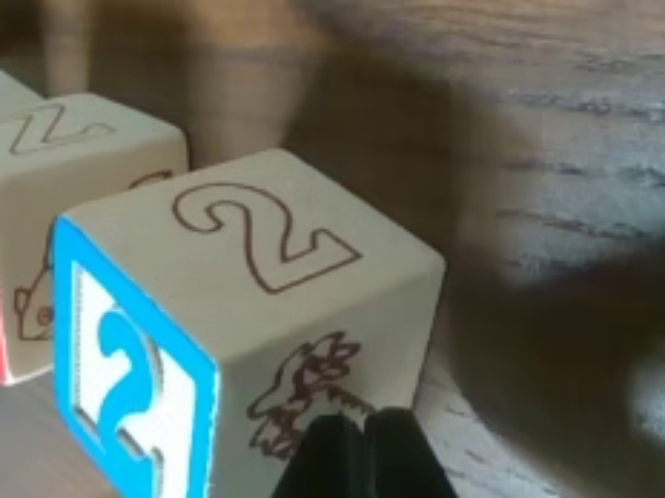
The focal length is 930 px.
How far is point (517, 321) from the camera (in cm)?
9.4
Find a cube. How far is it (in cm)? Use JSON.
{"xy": [247, 290], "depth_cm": 9.0}
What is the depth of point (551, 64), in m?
0.084
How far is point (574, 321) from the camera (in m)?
0.089
